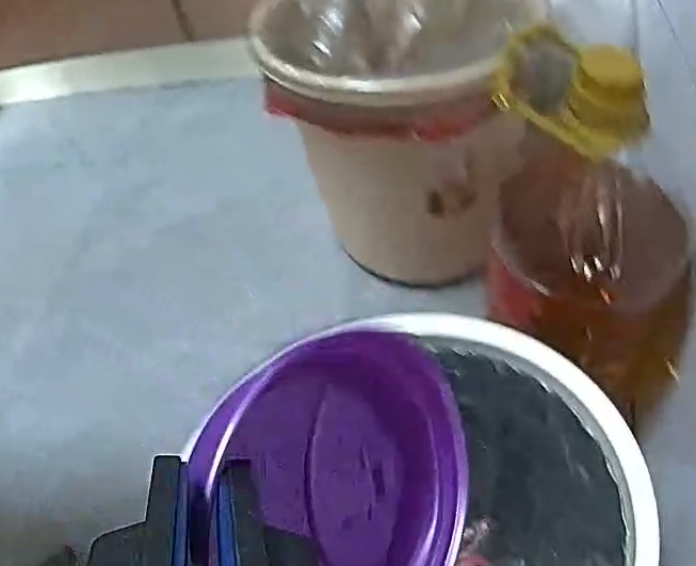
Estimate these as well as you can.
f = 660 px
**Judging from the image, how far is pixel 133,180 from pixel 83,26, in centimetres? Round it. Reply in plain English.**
The actual distance between pixel 133,180 and pixel 83,26 is close to 30 centimeters.

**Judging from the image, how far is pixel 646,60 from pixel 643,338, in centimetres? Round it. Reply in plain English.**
The actual distance between pixel 646,60 and pixel 643,338 is close to 27 centimeters.

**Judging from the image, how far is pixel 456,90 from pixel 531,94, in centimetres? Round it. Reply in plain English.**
The actual distance between pixel 456,90 and pixel 531,94 is close to 9 centimeters.

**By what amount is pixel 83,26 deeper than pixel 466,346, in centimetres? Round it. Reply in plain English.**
Seen from the camera, pixel 83,26 lies further off than pixel 466,346 by about 59 centimeters.

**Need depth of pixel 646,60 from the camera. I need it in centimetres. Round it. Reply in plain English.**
Looking through the camera, pixel 646,60 is about 55 centimeters away.

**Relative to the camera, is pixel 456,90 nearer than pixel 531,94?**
No.

